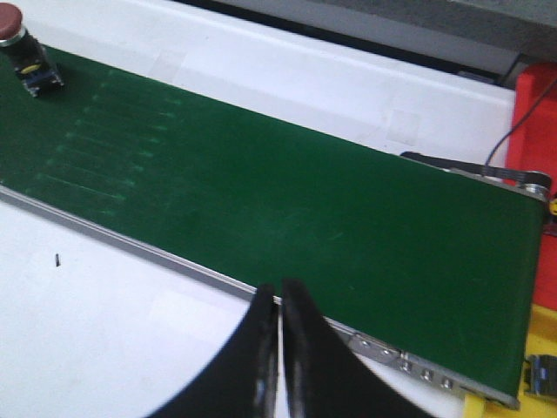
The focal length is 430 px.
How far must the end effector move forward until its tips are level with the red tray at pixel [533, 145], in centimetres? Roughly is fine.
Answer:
33
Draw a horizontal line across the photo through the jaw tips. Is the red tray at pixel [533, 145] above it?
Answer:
yes
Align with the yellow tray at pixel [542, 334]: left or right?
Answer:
right
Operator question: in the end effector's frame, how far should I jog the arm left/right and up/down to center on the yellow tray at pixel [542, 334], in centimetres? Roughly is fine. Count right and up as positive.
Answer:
22, -16
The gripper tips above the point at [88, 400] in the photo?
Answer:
yes
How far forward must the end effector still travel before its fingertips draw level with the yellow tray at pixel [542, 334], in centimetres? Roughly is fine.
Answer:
20
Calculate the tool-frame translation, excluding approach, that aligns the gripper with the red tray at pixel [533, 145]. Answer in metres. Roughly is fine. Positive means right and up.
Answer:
0.25, -0.03
